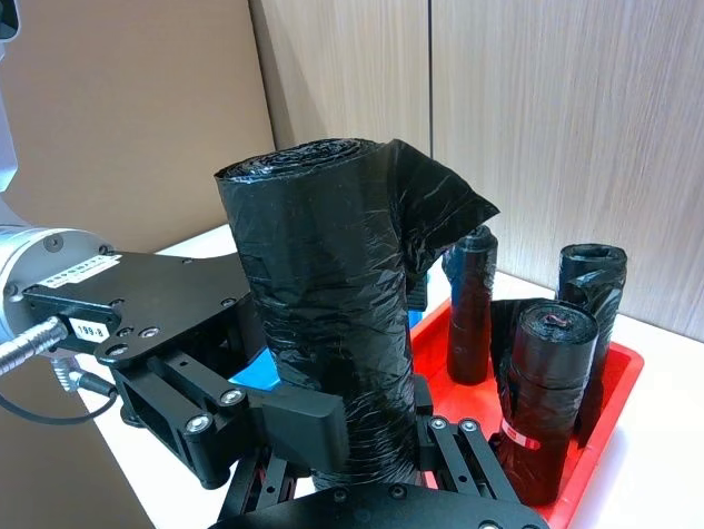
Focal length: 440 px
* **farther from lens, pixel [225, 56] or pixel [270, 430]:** pixel [225, 56]
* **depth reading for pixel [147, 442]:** 41.7 cm
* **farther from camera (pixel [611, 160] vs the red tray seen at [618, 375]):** pixel [611, 160]
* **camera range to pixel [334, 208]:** 10.3 cm
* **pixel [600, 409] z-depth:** 35.4 cm
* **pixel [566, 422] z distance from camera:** 28.4 cm
